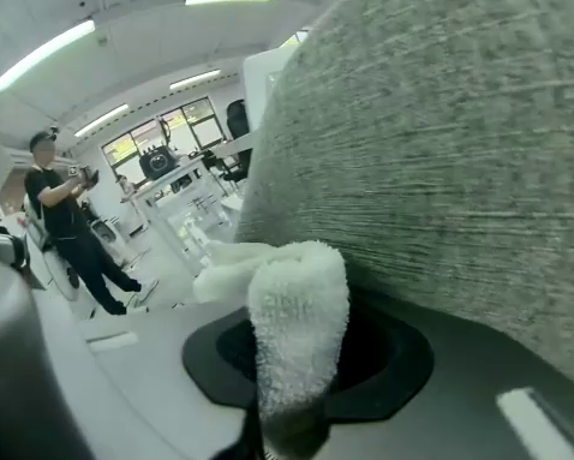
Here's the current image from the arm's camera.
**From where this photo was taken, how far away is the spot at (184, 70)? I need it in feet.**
8.6 feet

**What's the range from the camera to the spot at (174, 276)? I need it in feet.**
5.4 feet

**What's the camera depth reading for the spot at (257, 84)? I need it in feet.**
0.9 feet

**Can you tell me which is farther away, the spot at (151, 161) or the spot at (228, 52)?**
the spot at (228, 52)

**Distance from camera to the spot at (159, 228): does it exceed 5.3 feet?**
no

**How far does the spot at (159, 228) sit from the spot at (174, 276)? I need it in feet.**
2.1 feet

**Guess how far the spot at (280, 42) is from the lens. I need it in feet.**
9.6 feet

